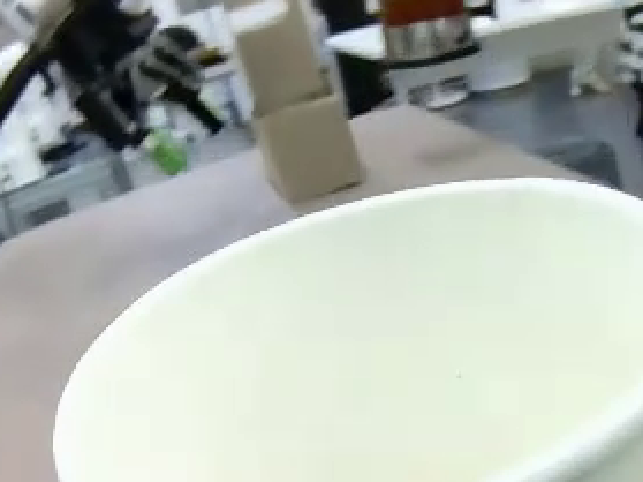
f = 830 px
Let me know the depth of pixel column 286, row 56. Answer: I'd estimate 88.2 cm.
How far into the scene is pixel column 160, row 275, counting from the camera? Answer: Its depth is about 75.8 cm.
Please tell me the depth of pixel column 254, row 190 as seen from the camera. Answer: Somewhere near 94.4 cm.
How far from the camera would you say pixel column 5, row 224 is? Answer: Depth: 228.6 cm.
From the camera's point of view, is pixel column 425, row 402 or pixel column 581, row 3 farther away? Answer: That would be pixel column 581, row 3.
